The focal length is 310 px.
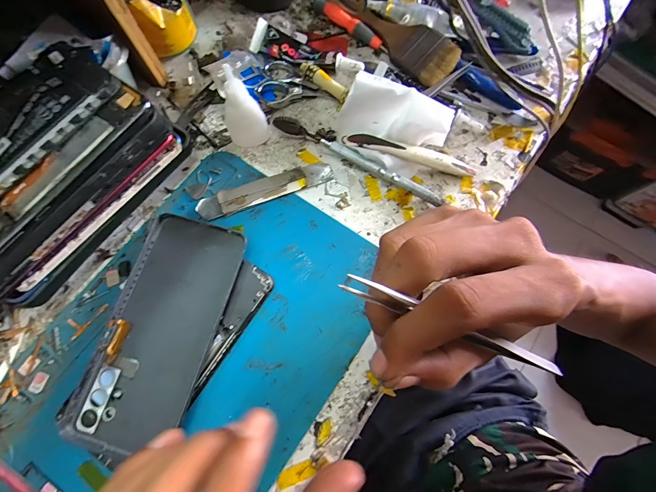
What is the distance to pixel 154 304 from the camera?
22.7cm

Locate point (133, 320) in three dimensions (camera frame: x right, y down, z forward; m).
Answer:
(-0.142, 0.054, 0.225)

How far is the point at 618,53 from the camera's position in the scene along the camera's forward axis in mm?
816

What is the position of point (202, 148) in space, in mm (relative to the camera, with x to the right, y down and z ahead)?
(-113, -88, 278)

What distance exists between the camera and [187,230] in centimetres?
24.1

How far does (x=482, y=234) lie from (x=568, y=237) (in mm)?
1399

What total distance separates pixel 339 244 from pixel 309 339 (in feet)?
0.256

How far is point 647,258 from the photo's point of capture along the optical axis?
1.123 m

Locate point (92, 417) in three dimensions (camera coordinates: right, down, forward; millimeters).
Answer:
(-159, 116, 208)

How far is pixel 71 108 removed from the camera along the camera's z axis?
194 millimetres

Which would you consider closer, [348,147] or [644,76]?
[348,147]

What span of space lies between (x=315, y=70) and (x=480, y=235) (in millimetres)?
239

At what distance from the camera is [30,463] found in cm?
20.7

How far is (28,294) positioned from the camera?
21.1 cm

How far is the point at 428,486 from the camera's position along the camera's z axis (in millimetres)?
359

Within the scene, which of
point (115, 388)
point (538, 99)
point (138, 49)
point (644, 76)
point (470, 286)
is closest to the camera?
point (470, 286)

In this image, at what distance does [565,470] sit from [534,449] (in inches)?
1.26

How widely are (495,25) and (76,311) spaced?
0.450 meters

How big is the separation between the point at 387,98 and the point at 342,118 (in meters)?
0.040

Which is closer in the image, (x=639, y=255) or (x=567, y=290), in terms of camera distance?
(x=567, y=290)

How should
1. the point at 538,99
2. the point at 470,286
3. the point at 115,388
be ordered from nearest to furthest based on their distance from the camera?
the point at 470,286, the point at 115,388, the point at 538,99

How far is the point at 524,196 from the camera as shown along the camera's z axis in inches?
44.99

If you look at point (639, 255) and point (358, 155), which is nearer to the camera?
point (358, 155)
